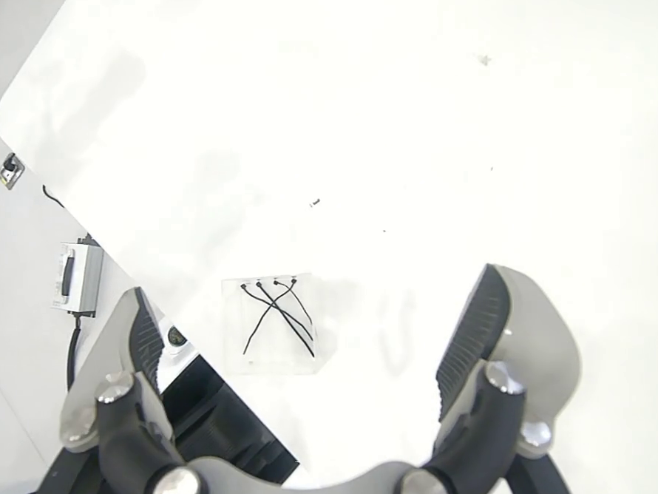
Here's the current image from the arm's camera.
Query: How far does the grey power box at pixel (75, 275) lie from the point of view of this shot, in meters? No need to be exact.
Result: Around 1.19 meters.
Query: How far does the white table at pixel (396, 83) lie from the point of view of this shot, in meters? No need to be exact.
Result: Around 0.34 meters.
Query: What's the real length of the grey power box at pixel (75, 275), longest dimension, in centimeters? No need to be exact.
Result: Around 28 centimeters.
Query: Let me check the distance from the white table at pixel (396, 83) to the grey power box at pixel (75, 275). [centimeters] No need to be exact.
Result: Around 128 centimeters.
